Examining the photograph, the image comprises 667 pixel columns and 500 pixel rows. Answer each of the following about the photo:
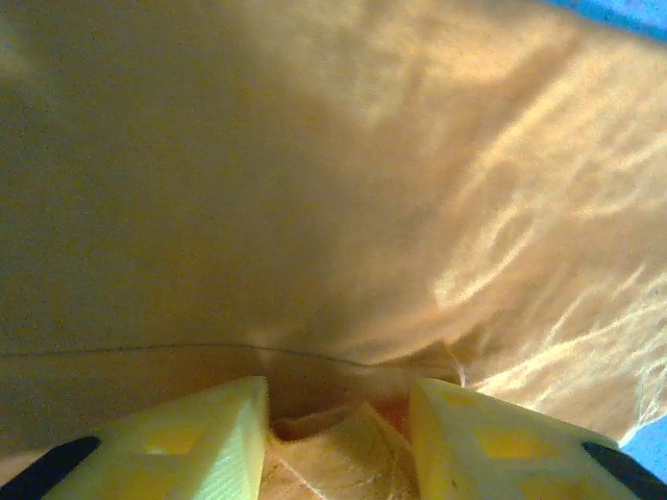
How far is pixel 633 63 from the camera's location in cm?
13.0

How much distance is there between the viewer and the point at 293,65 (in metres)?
0.074

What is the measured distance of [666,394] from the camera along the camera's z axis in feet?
0.850

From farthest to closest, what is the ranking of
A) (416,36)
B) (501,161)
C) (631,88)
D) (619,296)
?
(619,296) → (631,88) → (501,161) → (416,36)

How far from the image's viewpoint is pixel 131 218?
0.069m

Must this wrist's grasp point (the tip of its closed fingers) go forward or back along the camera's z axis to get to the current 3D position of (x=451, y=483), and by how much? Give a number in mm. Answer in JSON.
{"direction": "back", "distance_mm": 30}

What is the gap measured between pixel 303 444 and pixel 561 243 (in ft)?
0.372

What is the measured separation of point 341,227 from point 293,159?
19 millimetres

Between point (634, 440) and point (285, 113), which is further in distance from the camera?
point (634, 440)

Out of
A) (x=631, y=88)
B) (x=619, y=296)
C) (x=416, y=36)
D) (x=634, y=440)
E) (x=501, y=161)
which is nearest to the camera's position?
(x=416, y=36)

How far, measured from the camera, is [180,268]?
77 millimetres

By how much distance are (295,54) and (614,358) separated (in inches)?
8.65

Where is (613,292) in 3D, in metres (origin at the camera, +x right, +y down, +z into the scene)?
(0.121, 0.018, 0.173)

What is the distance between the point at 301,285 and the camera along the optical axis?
9.1 cm

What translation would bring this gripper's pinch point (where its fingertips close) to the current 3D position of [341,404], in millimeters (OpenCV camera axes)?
(1, 6, 12)

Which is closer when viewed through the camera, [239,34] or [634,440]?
[239,34]

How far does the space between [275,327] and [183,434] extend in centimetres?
2.8

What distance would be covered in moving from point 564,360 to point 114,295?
184 mm

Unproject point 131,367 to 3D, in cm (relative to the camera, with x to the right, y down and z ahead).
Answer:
(-4.0, 2.3, 8.0)

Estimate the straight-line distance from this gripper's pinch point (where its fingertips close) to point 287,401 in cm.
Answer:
1.4

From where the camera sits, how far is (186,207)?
73mm

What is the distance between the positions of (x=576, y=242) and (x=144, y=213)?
14.8cm

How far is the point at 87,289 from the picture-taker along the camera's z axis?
0.070m

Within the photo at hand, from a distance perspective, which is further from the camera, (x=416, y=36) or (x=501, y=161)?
(x=501, y=161)

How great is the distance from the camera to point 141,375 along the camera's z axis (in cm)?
8.1

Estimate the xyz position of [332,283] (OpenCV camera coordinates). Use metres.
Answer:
(0.000, 0.008, 0.094)

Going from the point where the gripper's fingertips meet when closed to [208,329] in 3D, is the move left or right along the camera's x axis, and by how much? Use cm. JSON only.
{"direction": "left", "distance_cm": 2.7}
